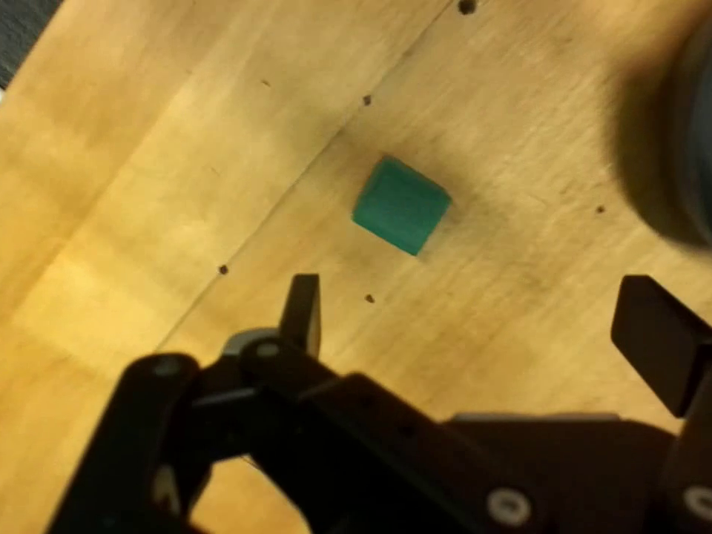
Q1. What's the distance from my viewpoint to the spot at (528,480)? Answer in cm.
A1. about 7.2 centimetres

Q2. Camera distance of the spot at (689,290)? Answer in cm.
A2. about 33.0 centimetres

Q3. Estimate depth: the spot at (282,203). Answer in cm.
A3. about 32.0 centimetres

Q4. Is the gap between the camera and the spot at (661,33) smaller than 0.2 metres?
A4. no

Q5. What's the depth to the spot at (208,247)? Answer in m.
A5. about 0.329 metres

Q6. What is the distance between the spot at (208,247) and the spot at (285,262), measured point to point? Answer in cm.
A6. about 4.6 centimetres

